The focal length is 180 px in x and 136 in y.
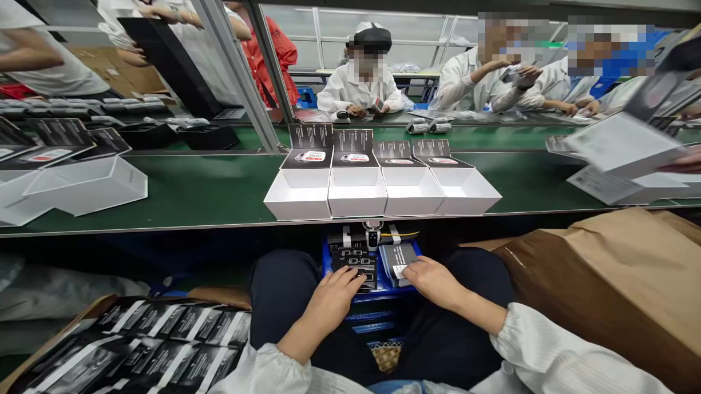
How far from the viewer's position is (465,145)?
56.82 inches

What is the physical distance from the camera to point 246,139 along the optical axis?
1017 millimetres

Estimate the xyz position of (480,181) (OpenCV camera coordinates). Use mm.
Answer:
(292, -47, 378)

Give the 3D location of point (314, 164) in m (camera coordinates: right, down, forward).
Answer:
(-0.086, -0.106, 0.439)

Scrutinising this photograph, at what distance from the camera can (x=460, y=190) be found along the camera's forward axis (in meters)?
0.35

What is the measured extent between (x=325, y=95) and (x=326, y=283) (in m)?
1.30

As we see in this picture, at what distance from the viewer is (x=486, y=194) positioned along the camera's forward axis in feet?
1.13

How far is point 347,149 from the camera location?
0.52m

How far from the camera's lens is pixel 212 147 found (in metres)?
0.67

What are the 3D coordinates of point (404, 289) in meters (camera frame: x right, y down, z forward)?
(0.141, 0.315, 0.460)

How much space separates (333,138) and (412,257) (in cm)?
48.1

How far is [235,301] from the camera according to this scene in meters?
0.63

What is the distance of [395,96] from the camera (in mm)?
1077

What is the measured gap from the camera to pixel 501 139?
1464mm
